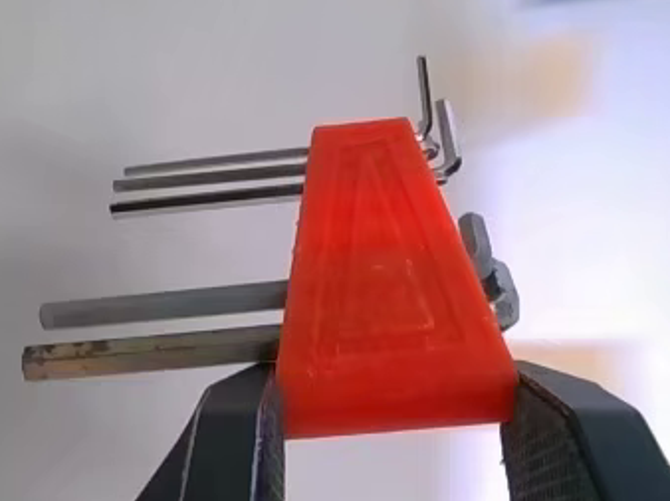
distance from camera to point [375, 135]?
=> 5.4 inches
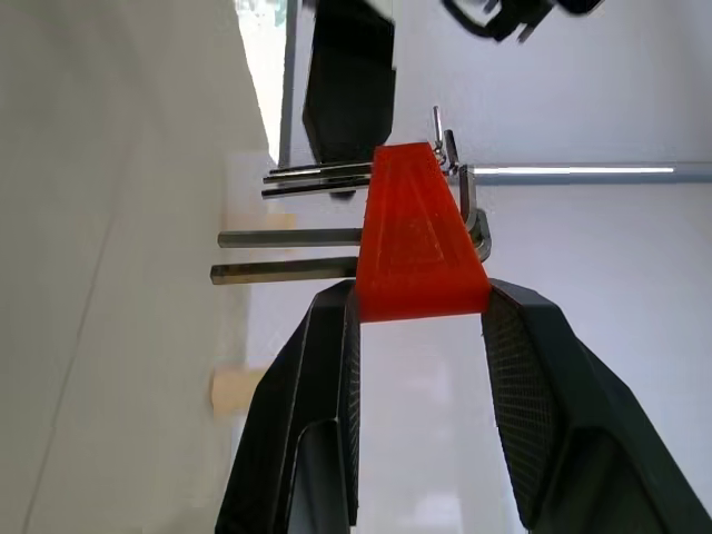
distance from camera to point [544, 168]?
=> 33.7 inches
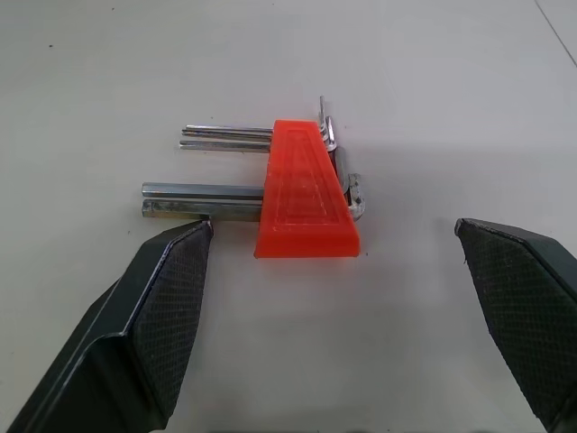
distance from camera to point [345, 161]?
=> 5.0 inches
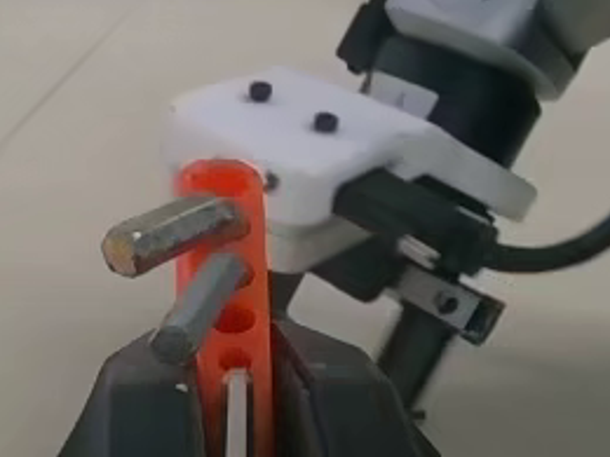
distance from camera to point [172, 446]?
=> 2.7 inches
